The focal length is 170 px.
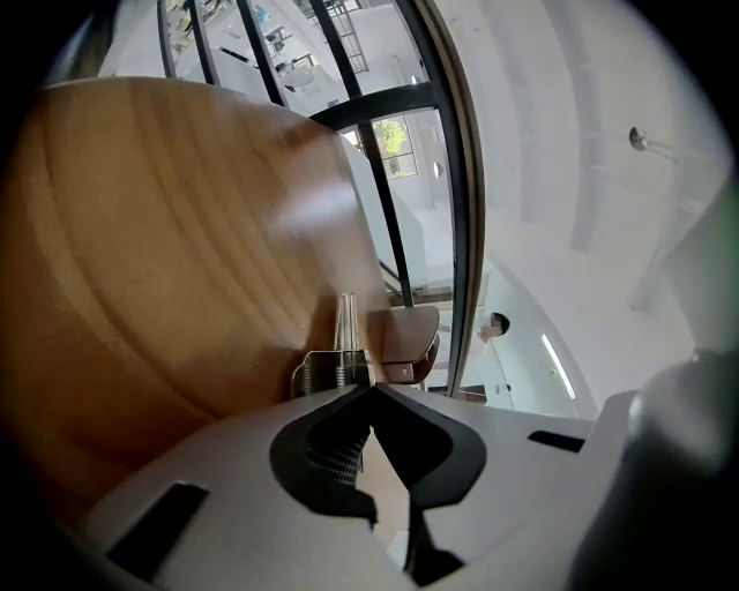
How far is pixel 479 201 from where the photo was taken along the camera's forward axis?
1.186ft

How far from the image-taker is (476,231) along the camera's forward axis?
0.409m

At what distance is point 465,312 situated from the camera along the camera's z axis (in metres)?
0.574

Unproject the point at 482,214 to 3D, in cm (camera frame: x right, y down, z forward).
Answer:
(29.0, -21.5, 38.0)

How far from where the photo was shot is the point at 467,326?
0.617 metres

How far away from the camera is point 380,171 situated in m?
0.376

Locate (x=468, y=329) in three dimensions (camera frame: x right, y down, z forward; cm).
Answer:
(39.0, 12.5, 63.0)

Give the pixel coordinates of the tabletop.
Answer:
(163, 253)

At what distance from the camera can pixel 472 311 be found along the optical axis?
576 mm

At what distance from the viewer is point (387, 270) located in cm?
242.8

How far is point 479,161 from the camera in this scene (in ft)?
0.994
